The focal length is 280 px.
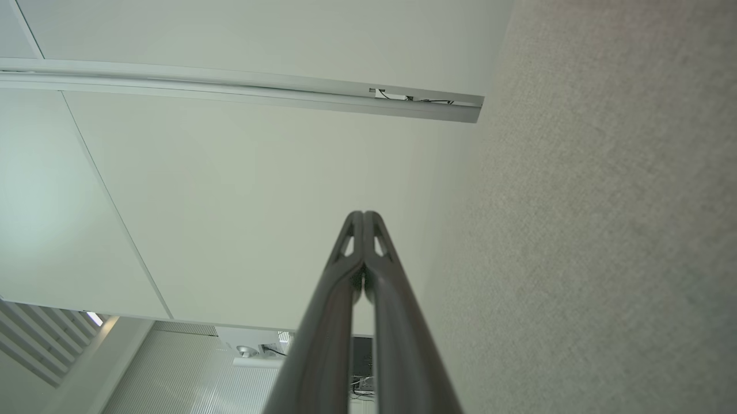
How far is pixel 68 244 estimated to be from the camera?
925mm

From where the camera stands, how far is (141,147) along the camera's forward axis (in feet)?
2.370

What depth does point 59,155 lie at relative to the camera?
0.731 m

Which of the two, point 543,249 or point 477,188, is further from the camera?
point 477,188

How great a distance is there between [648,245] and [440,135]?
23.27 inches

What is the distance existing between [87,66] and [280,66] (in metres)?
0.447

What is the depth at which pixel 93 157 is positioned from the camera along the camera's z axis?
2.428ft

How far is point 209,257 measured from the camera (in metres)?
0.964

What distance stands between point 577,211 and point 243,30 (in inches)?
25.59

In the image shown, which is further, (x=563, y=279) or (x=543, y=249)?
(x=543, y=249)

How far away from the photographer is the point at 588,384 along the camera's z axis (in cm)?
15.7

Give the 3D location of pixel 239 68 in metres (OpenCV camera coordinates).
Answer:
(-0.276, -0.294, 0.608)

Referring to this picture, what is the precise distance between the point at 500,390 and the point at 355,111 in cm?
58.2

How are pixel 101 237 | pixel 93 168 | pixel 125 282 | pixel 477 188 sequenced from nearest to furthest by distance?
pixel 477 188 → pixel 93 168 → pixel 101 237 → pixel 125 282

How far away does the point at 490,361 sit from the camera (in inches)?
10.32

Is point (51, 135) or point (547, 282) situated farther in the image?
point (51, 135)

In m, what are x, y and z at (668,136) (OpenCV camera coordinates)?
(0.140, -0.031, 0.124)

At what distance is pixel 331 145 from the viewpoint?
0.711 m

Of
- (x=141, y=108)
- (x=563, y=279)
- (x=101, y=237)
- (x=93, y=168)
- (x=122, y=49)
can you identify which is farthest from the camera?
(x=101, y=237)

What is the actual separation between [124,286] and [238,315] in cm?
43.6

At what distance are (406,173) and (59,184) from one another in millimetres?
1003

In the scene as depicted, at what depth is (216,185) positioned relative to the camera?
0.789 meters

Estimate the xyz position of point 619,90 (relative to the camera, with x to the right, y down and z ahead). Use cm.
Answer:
(14.1, -6.3, 15.1)
